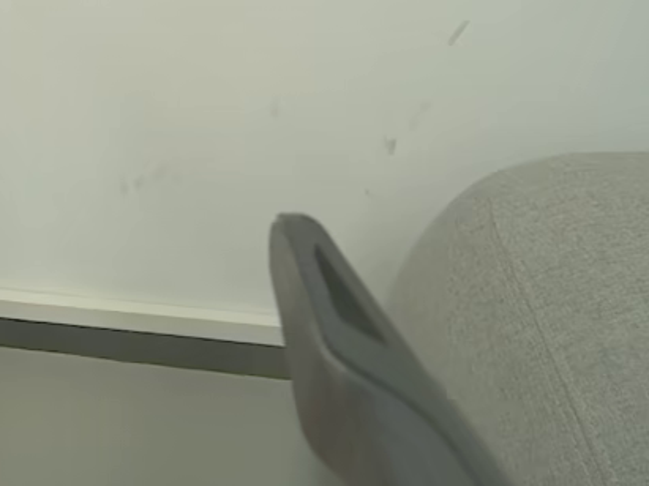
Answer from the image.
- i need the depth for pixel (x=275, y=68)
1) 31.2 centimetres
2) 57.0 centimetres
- 2)
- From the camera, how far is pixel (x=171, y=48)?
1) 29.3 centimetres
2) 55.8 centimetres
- 2)
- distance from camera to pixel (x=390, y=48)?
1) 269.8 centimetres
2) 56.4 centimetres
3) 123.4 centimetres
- 2)
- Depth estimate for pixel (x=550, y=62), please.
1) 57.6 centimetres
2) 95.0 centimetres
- 1)
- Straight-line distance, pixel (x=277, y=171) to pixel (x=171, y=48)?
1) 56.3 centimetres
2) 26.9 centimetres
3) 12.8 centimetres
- 3)
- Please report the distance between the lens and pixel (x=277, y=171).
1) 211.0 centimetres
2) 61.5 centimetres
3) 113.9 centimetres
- 2)
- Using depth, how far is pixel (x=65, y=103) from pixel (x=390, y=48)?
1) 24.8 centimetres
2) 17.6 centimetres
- 1)
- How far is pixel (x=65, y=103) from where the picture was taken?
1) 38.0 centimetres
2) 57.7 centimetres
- 2)
